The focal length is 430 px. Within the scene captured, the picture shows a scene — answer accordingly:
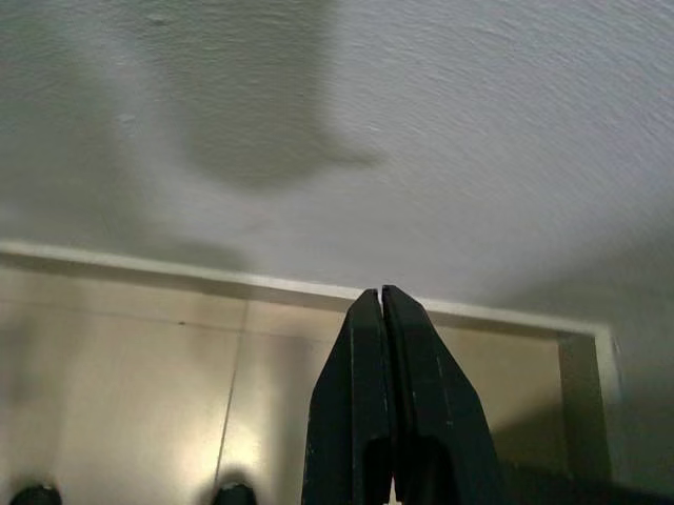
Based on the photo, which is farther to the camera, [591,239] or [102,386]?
[102,386]

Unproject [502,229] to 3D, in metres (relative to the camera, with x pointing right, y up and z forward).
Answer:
(0.144, 0.015, 0.371)

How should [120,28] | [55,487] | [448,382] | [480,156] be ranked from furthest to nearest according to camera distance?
[55,487] → [480,156] → [120,28] → [448,382]

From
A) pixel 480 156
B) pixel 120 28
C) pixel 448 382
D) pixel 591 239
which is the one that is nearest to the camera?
pixel 448 382

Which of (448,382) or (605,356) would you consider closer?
(448,382)

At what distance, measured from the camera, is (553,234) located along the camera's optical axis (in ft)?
1.207

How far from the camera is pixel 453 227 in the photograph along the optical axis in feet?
1.237

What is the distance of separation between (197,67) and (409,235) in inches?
9.40

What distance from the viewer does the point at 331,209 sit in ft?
1.219

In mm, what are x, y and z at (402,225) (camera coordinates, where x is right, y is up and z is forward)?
(59, 20, 384)

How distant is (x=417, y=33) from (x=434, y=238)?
0.230 m

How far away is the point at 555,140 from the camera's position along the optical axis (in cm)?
25.6

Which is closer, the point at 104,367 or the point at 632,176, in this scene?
the point at 632,176

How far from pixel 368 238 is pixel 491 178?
0.490 ft

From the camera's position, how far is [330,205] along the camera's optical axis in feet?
1.198

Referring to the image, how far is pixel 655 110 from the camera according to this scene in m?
0.227

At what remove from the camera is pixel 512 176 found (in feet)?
0.969

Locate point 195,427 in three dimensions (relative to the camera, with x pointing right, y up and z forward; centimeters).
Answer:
(-22.1, -28.0, 66.1)

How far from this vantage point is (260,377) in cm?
69.6

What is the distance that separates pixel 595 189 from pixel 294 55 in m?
0.227

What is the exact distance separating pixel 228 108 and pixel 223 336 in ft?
1.696

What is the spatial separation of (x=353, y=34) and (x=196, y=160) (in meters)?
0.166

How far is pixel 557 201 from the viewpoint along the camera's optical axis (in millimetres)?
319
